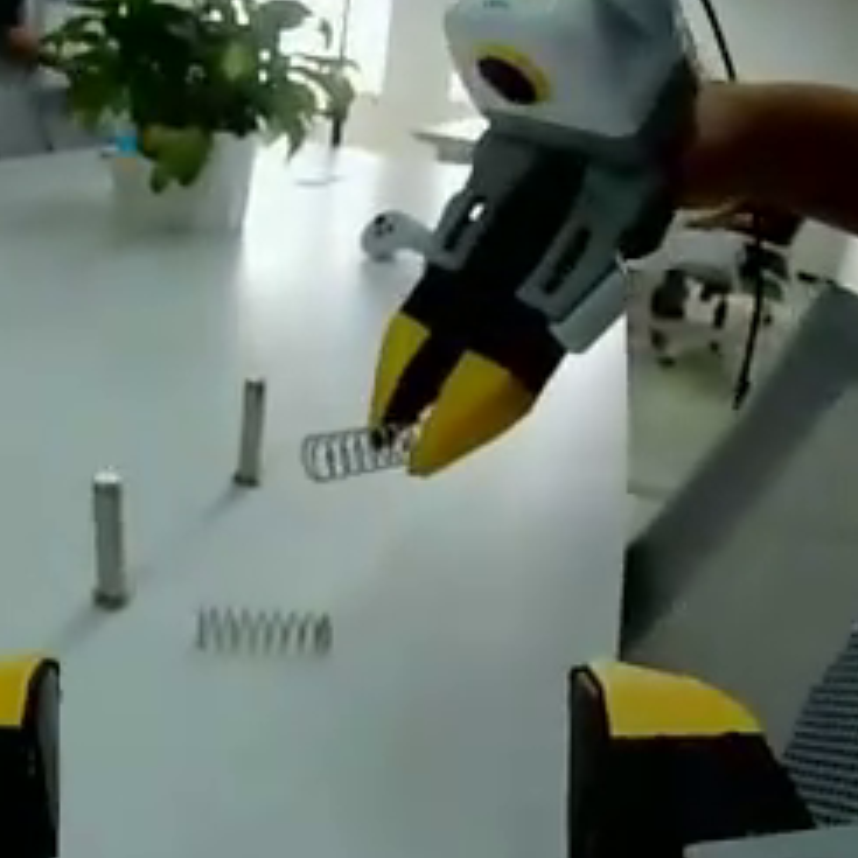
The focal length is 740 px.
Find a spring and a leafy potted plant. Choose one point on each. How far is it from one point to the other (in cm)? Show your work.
Spring: at (225, 628), depth ≈ 27.7 cm
Leafy potted plant: at (180, 68), depth ≈ 78.3 cm
Offset in the image plane ≈ 42.9 cm
Depth offset = 78.3 - 27.7 = 50.6 cm
Straight-line distance = √(offset in the image plane² + depth offset²) = √(42.9² + 50.6²) = 66.3 cm
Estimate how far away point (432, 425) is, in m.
0.244
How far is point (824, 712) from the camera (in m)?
0.182
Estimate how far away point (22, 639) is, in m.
0.251
